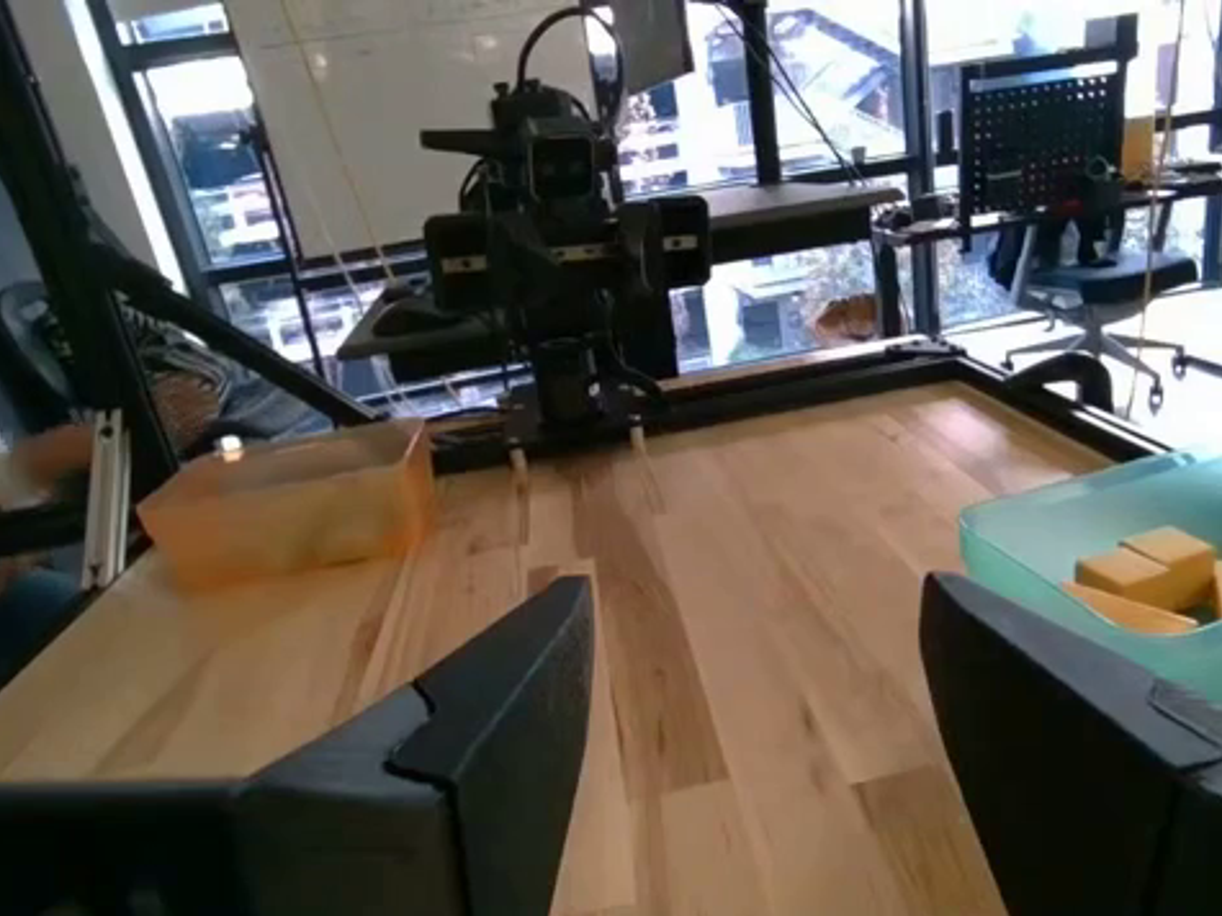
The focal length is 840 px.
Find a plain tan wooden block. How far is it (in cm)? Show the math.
Position in the image: (1120, 569)
Edges: (1080, 559), (1181, 591)
Size in the image = √((1181 - 1080)² + (591 - 559)²) = 106 px
Real size ≈ 4.8 cm
Depth = focal length × real size / size in the image = 840 × 4.8 / 106 = 38.0 cm
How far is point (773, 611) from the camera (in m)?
0.46
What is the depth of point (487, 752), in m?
0.07
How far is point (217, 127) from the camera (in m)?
3.04
